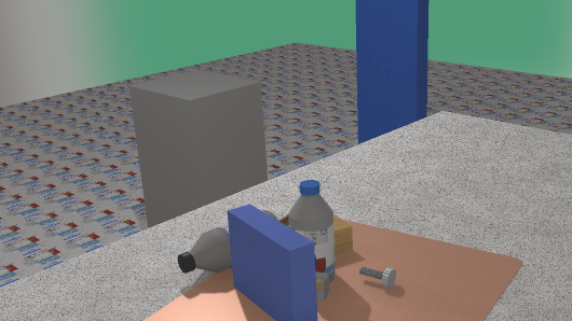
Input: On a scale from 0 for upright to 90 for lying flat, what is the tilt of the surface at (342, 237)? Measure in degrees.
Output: Around 0°.
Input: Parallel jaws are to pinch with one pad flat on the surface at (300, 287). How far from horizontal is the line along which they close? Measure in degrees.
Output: Around 0°.
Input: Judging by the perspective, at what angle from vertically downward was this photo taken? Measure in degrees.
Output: Around 70°.
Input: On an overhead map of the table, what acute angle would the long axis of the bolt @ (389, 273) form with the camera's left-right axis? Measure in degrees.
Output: Around 36°.
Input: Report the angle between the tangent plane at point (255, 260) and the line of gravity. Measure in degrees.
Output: Around 0°.
